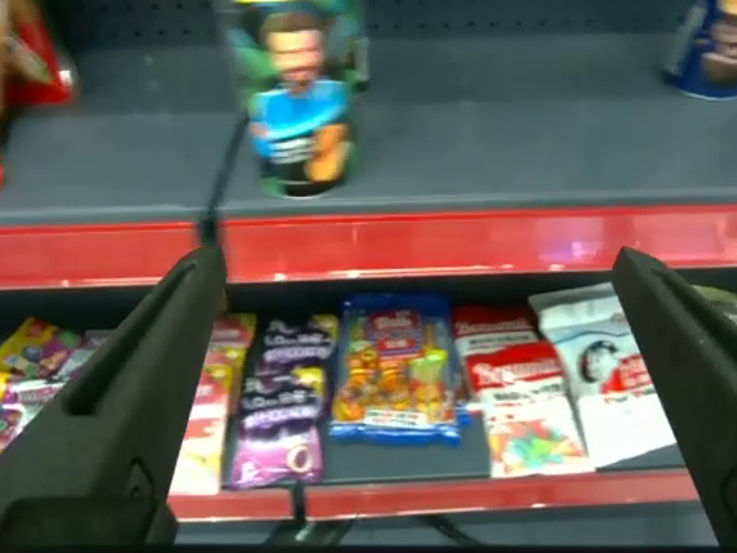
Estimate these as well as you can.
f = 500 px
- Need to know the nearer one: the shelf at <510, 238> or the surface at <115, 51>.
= shelf at <510, 238>
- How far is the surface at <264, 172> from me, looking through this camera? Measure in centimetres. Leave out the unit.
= 32.1
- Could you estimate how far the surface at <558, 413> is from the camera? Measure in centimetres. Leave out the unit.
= 62.1
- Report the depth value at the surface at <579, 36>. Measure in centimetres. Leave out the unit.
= 51.4
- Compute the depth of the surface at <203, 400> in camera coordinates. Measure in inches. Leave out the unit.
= 25.6
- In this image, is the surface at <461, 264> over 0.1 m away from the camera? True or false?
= true
